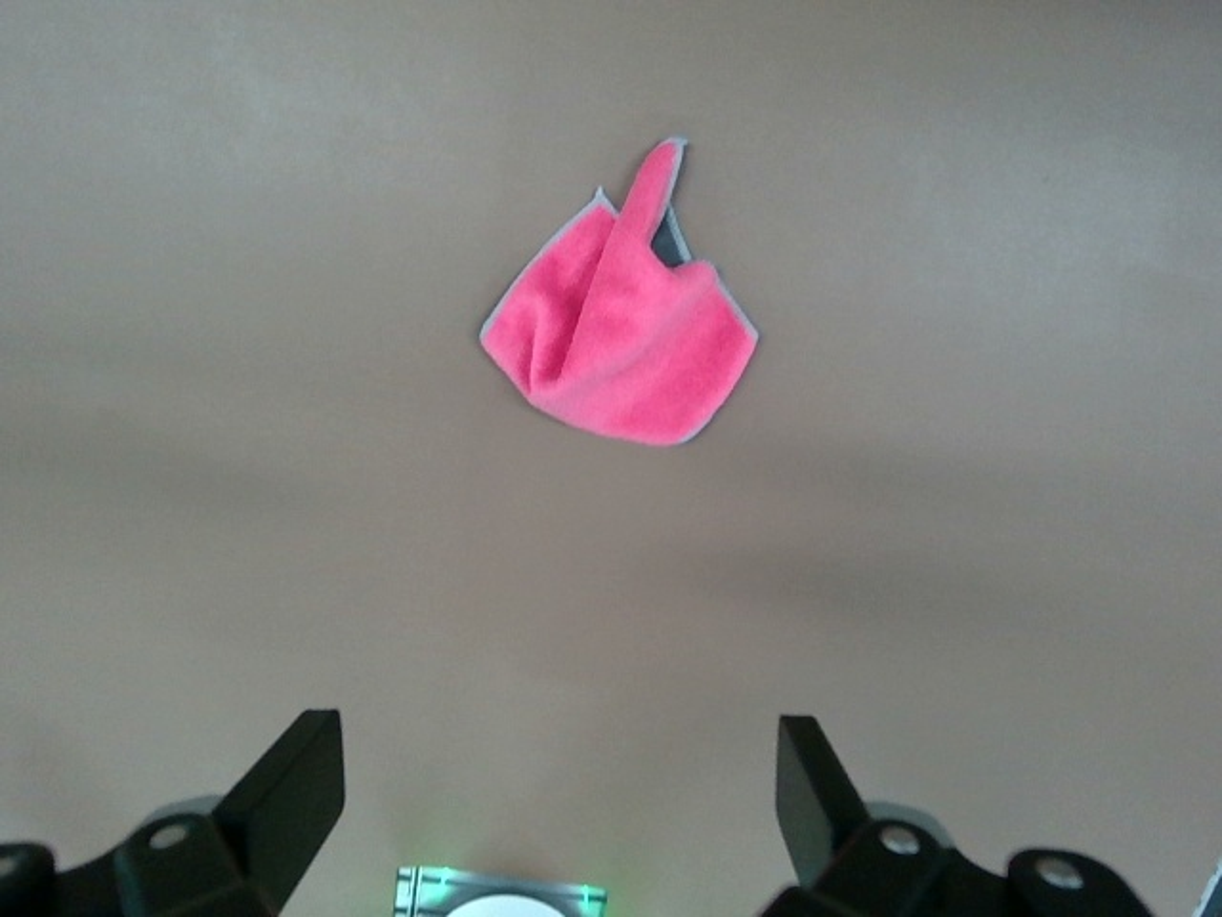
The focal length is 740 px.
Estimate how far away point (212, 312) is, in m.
0.538
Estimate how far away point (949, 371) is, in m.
0.562
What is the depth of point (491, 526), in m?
0.589
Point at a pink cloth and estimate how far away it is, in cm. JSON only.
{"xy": [625, 344], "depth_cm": 51.4}
